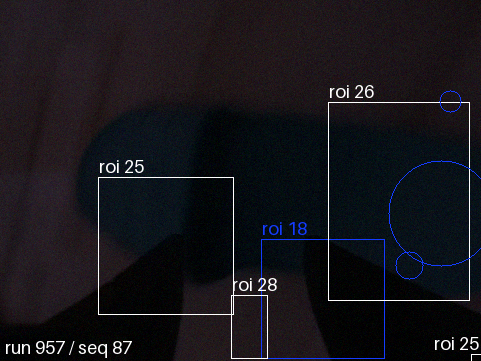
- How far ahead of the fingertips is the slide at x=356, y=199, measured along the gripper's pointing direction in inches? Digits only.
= 3.3
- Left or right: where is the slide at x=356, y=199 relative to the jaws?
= right
